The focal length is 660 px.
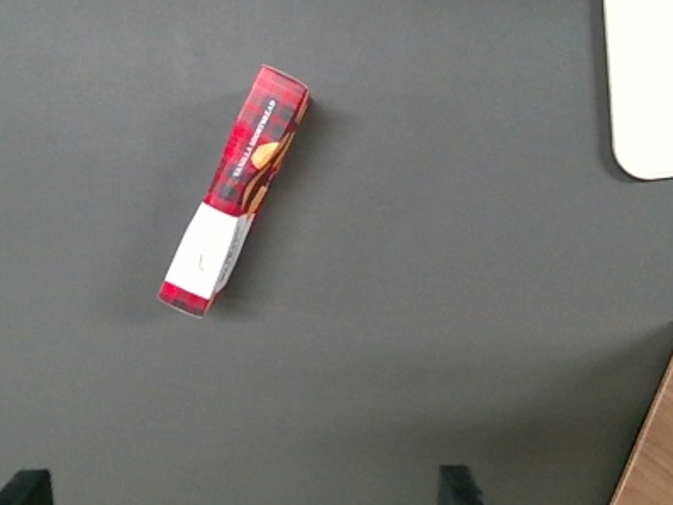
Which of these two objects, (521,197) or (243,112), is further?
(521,197)

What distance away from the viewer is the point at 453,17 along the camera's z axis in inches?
24.09

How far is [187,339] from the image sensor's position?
2.093 ft

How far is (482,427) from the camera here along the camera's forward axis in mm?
659

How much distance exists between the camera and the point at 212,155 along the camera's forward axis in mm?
619

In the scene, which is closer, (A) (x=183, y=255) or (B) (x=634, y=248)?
(A) (x=183, y=255)

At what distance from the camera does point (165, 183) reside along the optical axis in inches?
24.42

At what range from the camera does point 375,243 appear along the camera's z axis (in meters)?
0.63

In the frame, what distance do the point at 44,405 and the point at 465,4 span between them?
56.1 centimetres

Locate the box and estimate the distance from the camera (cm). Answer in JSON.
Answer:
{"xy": [238, 188], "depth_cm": 52.2}

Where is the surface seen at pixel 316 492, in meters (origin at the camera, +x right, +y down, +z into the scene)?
(-0.021, 0.243, 0.661)

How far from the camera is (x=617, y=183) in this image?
0.64 metres

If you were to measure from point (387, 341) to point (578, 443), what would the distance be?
0.22m

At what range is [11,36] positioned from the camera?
1.955 feet

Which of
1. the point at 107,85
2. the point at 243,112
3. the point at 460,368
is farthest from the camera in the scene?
the point at 460,368

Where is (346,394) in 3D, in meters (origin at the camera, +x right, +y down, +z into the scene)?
(0.009, 0.140, 0.650)

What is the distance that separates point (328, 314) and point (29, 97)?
1.154 feet

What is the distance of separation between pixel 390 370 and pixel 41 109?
1.375 ft
